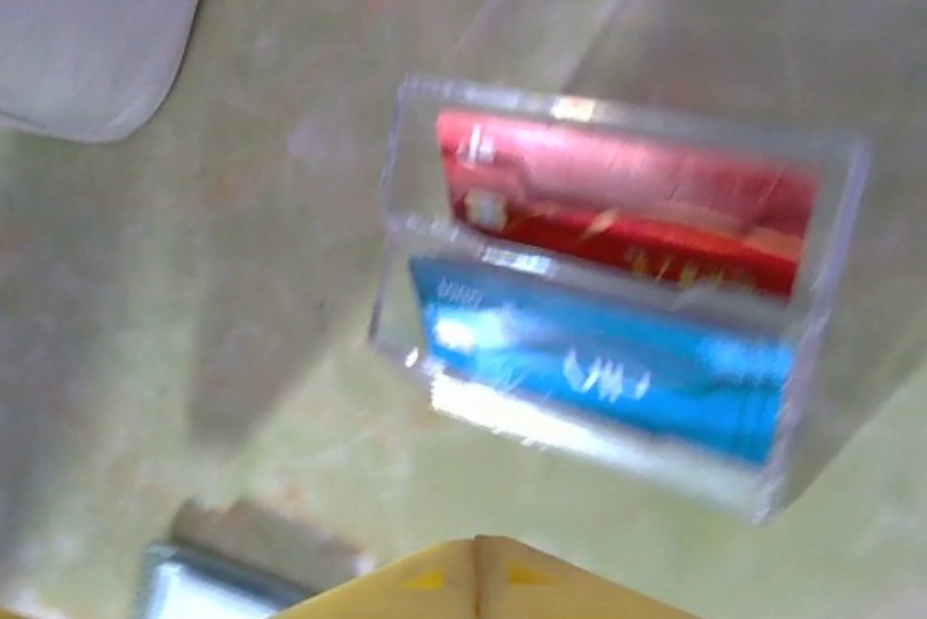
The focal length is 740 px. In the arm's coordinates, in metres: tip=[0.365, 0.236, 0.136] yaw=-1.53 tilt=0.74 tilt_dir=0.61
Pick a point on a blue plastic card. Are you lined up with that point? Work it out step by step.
Blue plastic card: pixel (608, 373)
Going straight down, the gripper lands at: (672, 486)
Error right in the picture ≈ -0.006 m
Error up in the picture ≈ 0.029 m
Picture right, in the arm's axes = (cos(yaw), sin(yaw)) = (cos(-1.53), sin(-1.53)) = (0.041, -0.999)
Picture up, in the arm's axes = (-sin(yaw), cos(yaw)) = (0.999, 0.041)
Move = error right * picture right + error up * picture up = -0.006 * (0.041, -0.999) + 0.029 * (0.999, 0.041) = (0.029, 0.007) m
Target = tip + move = (0.365, 0.236) + (0.029, 0.007) = (0.394, 0.243) m
Length of the move = sqrt(0.029^2 + 0.007^2) = 0.030 m
Lined up (within 0.02 m)? 0.030 >= 0.02, so no
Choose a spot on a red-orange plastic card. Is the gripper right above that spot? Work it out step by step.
Red-orange plastic card: pixel (627, 204)
Going straight down, the gripper lands at: (672, 486)
Error right in the picture ≈ 0.006 m (measured in the arm's xy plane; from this camera angle, the point appears left of the landing spot)
Error up in the picture ≈ 0.066 m
Picture right, in the arm's axes = (cos(yaw), sin(yaw)) = (cos(-1.53), sin(-1.53)) = (0.041, -0.999)
Picture up, in the arm's axes = (-sin(yaw), cos(yaw)) = (0.999, 0.041)
Move = error right * picture right + error up * picture up = 0.006 * (0.041, -0.999) + 0.066 * (0.999, 0.041) = (0.066, -0.003) m
Target = tip + move = (0.365, 0.236) + (0.066, -0.003) = (0.431, 0.233) m
Length of the move = sqrt(0.066^2 + (-0.003)^2) = 0.066 m
Lined up (within 0.02 m)? 0.066 >= 0.02, so no
